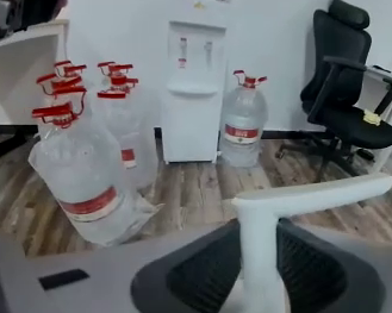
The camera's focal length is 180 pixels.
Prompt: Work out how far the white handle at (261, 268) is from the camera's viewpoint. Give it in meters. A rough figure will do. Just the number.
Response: 0.10

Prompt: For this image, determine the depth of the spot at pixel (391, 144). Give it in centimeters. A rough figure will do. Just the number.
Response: 56

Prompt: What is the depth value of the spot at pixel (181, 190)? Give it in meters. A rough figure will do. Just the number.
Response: 0.92

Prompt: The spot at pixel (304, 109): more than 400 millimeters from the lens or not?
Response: yes

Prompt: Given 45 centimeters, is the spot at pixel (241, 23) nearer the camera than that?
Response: no

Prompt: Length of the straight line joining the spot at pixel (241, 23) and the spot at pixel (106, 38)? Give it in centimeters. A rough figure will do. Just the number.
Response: 75

